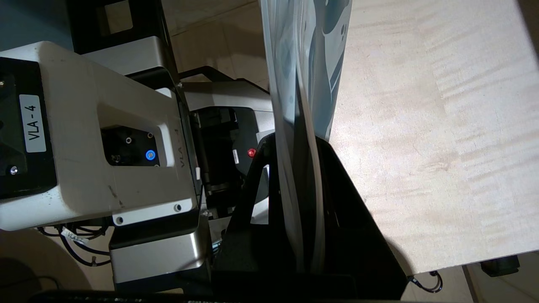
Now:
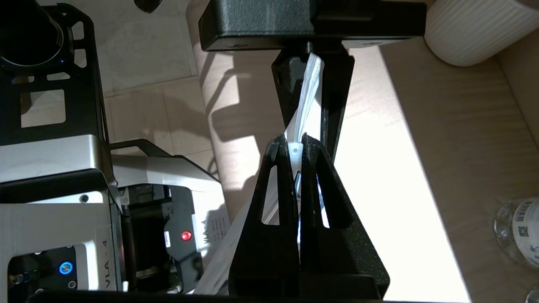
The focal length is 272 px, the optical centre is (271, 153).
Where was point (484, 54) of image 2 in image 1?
out of view
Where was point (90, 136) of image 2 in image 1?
[154, 38]
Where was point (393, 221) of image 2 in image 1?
[467, 68]
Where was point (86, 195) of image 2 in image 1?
[157, 90]
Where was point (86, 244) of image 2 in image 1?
[161, 127]
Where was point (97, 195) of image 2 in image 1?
[167, 90]
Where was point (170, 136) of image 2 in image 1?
[233, 67]
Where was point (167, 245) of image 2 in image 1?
[236, 162]
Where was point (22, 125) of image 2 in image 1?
[101, 34]
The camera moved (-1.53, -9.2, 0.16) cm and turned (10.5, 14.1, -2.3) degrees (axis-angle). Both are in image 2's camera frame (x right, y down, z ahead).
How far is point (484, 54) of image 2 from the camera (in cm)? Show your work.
Match in image 1: out of view, so can't triangulate
Estimated depth ≈ 29.6 cm
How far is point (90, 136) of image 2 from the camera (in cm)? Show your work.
Match in image 1: (154, 38)
Lens distortion: small
Corrected for the turn = (154, 38) rotated by (-10.5, -14.1, 2.3) degrees = (79, 75)
Shift in y = 75 − 136 = -61 px
Pixels from centre = 75 − 153 = -78 px
Depth = (focal length × move down − pixels from centre × move ahead) ÷ shift = (272 × (-9.2) − (-78) × 0.16) ÷ (-61) = (-2502.4 − (-12.48)) ÷ (-61) = -2489.92 ÷ (-61) = 40.8 cm
